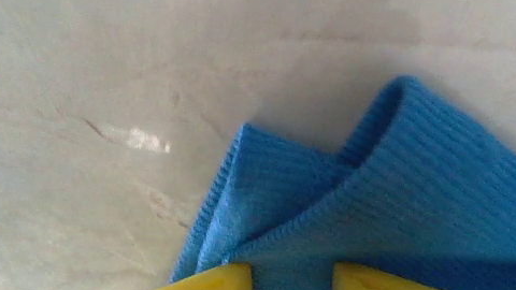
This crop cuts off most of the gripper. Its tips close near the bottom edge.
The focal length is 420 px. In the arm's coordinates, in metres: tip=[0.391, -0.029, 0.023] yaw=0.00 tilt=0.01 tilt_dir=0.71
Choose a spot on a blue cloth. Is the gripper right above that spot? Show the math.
Blue cloth: pixel (421, 199)
Spot straight below the gripper: (291, 284)
Gap right in the picture ~ 0.024 m
Gap up in the picture ~ 0.025 m
Picture right, in the arm's axes = (cos(yaw), sin(yaw)) = (cos(0.00), sin(0.00)) = (1.000, 0.000)
Picture up, in the arm's axes = (-sin(yaw), cos(yaw)) = (0.000, 1.000)
Move = gap right * picture right + gap up * picture up = 0.024 * (1.000, 0.000) + 0.025 * (0.000, 1.000) = (0.024, 0.025) m
Target = tip + move = (0.391, -0.029) + (0.024, 0.025) = (0.415, -0.004) m
Distance to move = sqrt(0.024**2 + 0.025**2) = 0.035 m
Lined up (within 0.02 m)? 0.035 >= 0.02, so no
